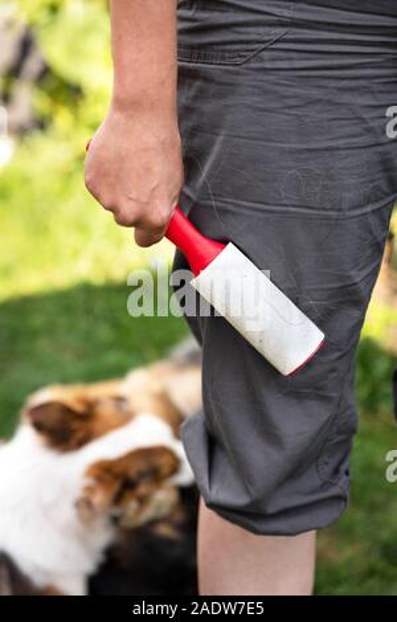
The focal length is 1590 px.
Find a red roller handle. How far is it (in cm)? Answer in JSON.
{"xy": [189, 240], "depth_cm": 112.9}
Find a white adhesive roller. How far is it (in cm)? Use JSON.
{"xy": [246, 298], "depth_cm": 112.5}
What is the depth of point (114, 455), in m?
1.630
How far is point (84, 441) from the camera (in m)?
1.664
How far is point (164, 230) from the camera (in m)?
1.121
